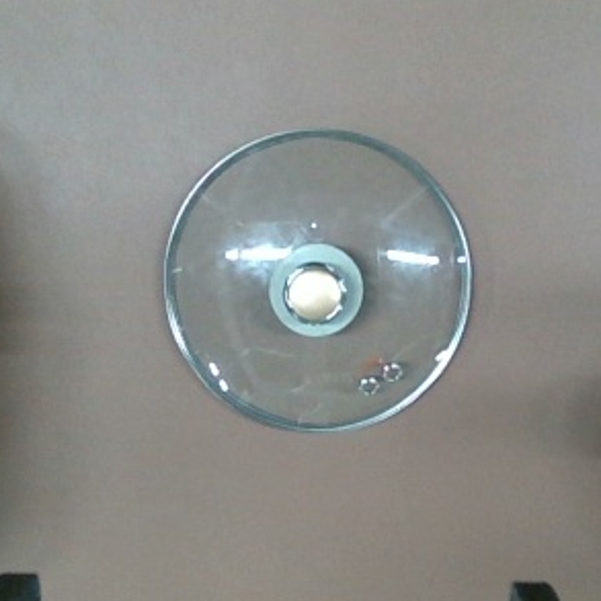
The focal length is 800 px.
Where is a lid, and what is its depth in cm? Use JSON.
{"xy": [316, 259], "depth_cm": 59.7}
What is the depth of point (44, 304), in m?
0.64
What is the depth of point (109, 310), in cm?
64.0
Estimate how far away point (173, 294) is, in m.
0.64
